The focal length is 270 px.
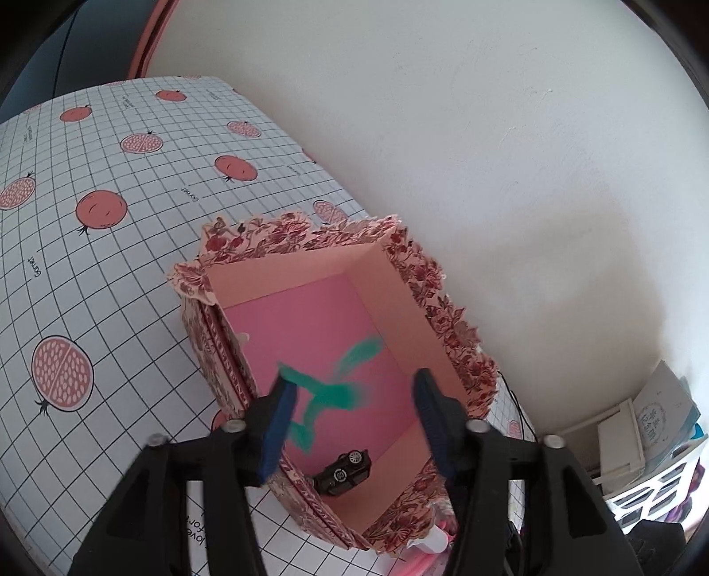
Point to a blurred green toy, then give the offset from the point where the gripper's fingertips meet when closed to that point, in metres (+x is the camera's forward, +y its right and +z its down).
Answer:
[337,390], offset (0.147, -0.016, 0.055)

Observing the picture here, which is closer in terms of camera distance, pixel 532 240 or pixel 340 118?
pixel 532 240

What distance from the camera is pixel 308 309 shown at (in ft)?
1.01

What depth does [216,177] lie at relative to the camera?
0.32 metres

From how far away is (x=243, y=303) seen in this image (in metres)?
0.26

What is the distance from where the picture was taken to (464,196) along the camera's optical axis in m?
0.46

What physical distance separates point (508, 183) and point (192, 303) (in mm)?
512

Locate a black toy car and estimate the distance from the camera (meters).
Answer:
(344, 473), 0.202 meters

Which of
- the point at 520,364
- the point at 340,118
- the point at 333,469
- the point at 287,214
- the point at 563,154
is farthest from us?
the point at 520,364

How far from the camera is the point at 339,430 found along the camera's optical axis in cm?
25.5

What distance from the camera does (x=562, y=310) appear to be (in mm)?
447

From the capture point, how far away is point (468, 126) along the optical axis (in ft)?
1.27

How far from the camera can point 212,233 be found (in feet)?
0.51

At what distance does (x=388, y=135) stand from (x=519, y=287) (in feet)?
1.32

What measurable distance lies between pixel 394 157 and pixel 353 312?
341 mm

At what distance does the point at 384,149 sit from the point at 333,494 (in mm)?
564

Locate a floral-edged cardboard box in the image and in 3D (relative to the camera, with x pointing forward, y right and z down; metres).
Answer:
(401,337), at (0.339, 0.061, 0.041)

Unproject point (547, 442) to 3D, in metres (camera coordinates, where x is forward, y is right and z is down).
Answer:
(0.061, 0.061, 0.043)

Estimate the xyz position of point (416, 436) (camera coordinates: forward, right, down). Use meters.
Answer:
(0.283, 0.073, 0.151)

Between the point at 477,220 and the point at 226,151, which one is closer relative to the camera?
the point at 226,151
